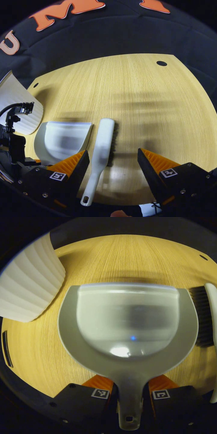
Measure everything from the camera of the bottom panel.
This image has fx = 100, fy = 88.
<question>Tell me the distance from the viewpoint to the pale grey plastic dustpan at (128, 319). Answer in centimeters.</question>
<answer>14.7 cm</answer>
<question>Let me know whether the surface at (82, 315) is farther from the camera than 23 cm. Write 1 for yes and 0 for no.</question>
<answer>0</answer>
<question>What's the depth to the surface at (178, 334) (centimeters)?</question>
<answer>12.1 cm</answer>
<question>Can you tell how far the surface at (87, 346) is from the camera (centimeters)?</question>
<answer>14.6 cm</answer>
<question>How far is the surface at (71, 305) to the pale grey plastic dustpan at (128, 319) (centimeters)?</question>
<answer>10.0 cm</answer>
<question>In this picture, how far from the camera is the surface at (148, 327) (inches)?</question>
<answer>5.5 in</answer>
